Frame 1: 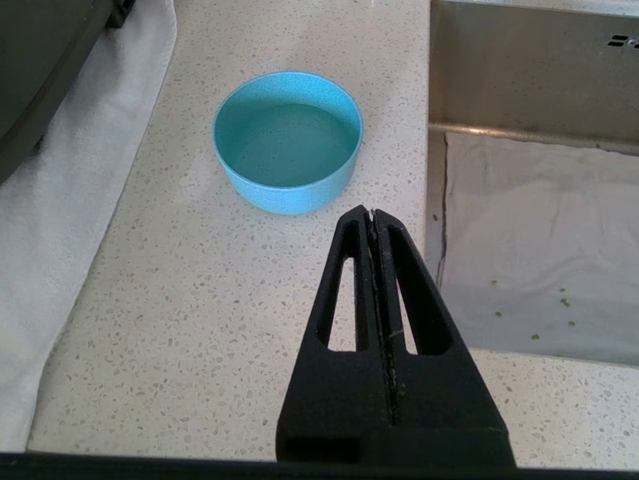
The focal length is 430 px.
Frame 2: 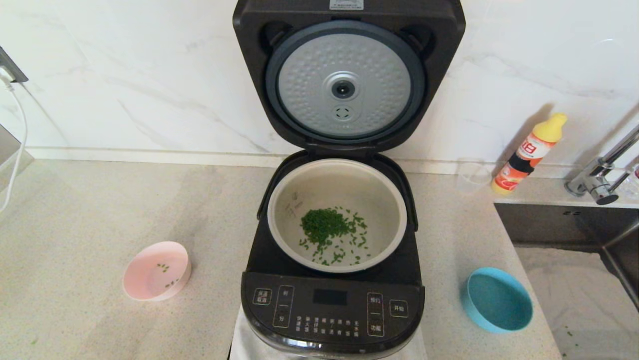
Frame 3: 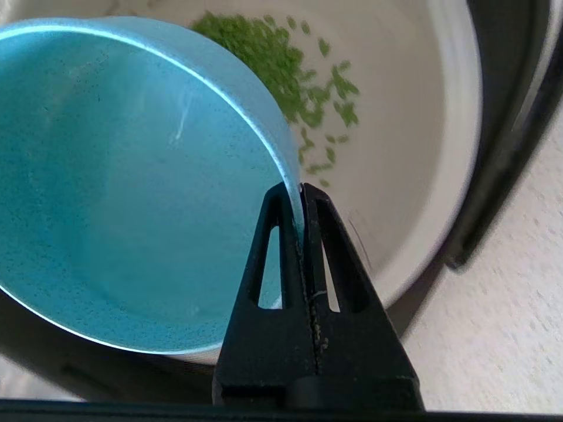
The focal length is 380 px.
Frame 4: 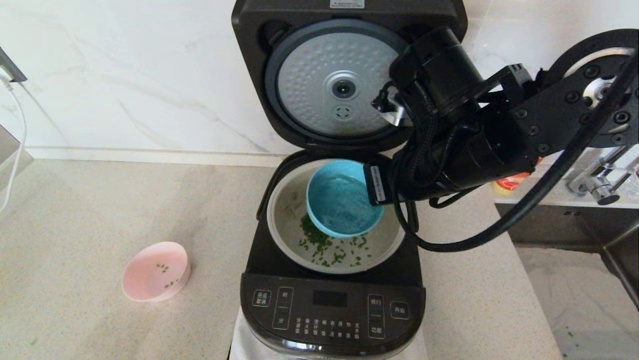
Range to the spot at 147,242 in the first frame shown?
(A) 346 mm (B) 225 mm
(A)
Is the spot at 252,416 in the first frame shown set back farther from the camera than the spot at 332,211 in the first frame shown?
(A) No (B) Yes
(A)
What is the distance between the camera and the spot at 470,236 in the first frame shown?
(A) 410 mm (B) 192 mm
(A)
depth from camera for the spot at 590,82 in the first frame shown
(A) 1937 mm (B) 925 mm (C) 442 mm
(C)
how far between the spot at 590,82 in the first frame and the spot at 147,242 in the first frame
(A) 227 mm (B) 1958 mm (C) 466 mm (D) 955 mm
(C)
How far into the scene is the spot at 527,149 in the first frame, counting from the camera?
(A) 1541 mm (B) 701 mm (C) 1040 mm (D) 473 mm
(D)
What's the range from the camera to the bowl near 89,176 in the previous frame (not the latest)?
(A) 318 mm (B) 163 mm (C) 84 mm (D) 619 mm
(B)
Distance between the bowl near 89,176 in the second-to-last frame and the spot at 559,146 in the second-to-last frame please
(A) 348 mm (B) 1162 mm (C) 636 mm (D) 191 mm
(A)
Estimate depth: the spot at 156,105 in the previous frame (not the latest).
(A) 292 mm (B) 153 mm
(B)
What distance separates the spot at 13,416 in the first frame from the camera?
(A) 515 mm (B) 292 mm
(B)
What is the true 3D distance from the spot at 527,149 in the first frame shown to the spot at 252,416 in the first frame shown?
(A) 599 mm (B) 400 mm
(B)
